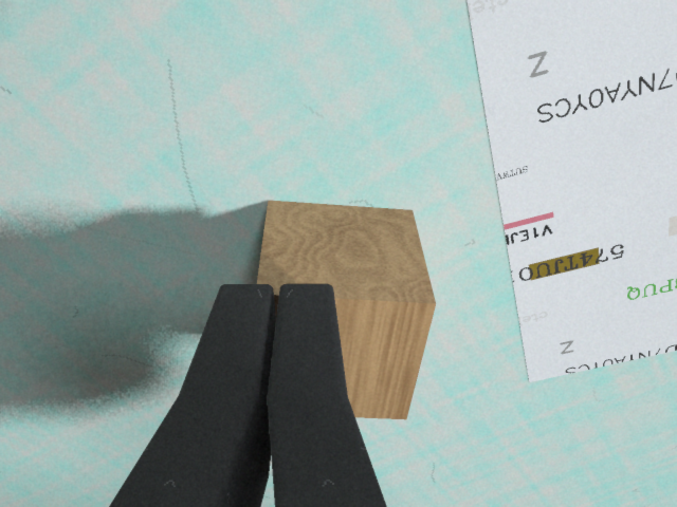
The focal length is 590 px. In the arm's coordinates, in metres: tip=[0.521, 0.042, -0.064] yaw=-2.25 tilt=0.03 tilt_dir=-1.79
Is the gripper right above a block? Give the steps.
Block: pixel (365, 292)
Spot straight below the gripper: (281, 310)
Gap right in the image ≈ 0.015 m
Gap up in the image ≈ 0.002 m
Image right, in the arm's axes = (cos(yaw), sin(yaw)) = (cos(-2.25), sin(-2.25)) = (-0.628, -0.778)
Image up, in the arm's axes = (-sin(yaw), cos(yaw)) = (0.778, -0.628)
Move = gap right × image right + gap up × image up = 0.015 × (-0.628, -0.778) + 0.002 × (0.778, -0.628) = (-0.008, -0.013) m
Goal = tip + move = (0.521, 0.042) + (-0.008, -0.013) = (0.513, 0.029) m
Distance to move = √((-0.008)² + (-0.013)²) = 0.015 m
Lined up (within 0.02 m)? 0.015 < 0.02, so yes
